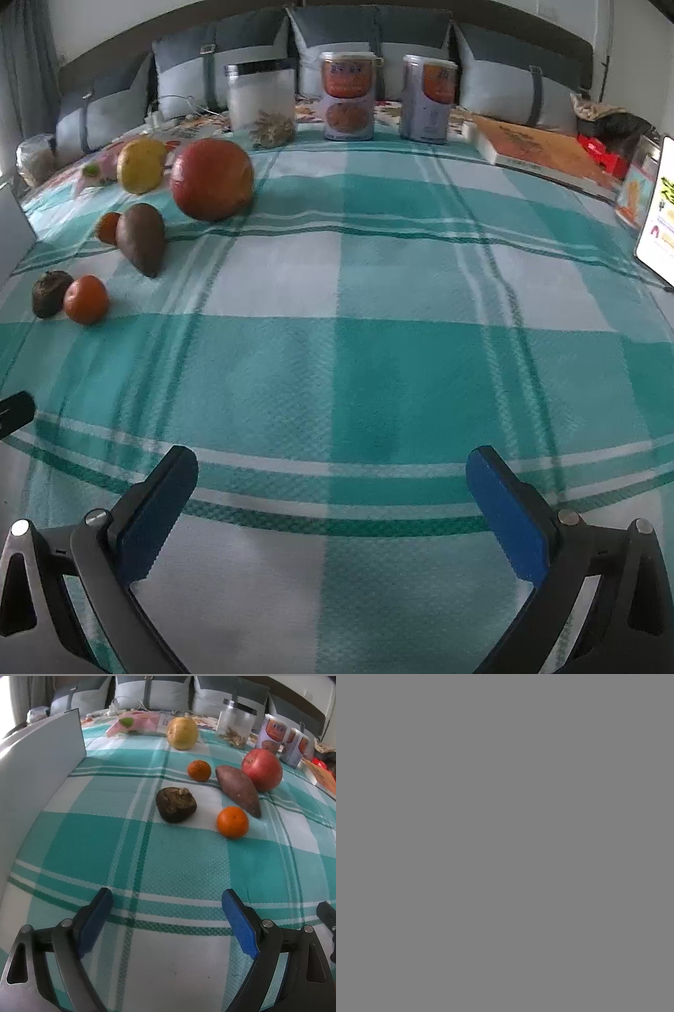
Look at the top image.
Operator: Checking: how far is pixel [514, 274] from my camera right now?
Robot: ~179 mm
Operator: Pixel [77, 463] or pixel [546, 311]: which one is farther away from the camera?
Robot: pixel [546, 311]
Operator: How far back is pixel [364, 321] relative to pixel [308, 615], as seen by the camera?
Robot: ~78 mm
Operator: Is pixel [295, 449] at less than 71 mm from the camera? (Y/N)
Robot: N
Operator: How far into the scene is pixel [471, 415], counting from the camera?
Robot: ~124 mm
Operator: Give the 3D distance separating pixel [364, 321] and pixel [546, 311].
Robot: ~111 mm
